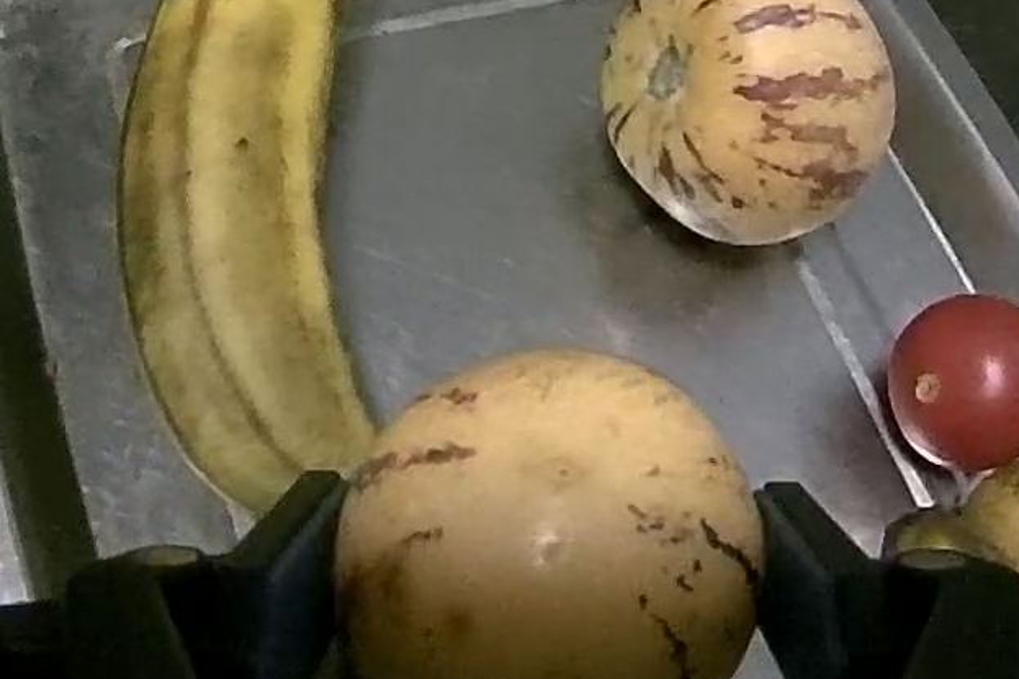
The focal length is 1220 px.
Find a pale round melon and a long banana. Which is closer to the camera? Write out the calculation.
Pale round melon: pixel (545, 558), depth ≈ 12.7 cm
Long banana: pixel (244, 177), depth ≈ 17.3 cm
Comparison: 12.7 < 17.3
Closer to the camera: pale round melon
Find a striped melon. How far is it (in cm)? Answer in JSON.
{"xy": [745, 89], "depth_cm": 18.8}
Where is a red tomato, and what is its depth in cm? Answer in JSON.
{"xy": [975, 377], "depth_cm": 19.0}
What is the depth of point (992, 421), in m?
0.189
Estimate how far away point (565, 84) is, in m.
0.238
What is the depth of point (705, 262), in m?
0.223
